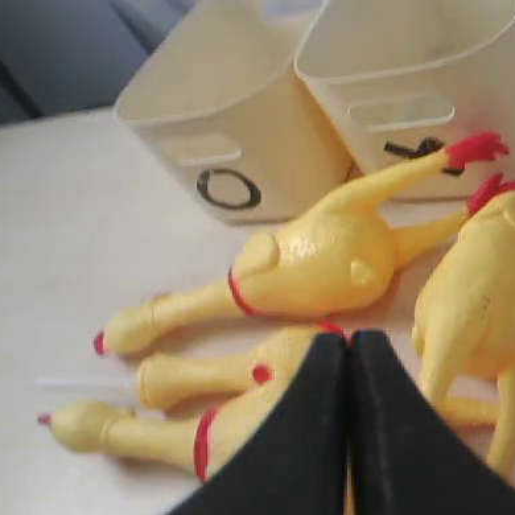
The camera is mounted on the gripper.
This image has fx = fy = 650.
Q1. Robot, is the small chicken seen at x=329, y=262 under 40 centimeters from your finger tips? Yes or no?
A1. yes

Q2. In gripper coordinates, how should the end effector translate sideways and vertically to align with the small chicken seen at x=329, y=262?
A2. left by 0.9 centimeters and down by 11.7 centimeters

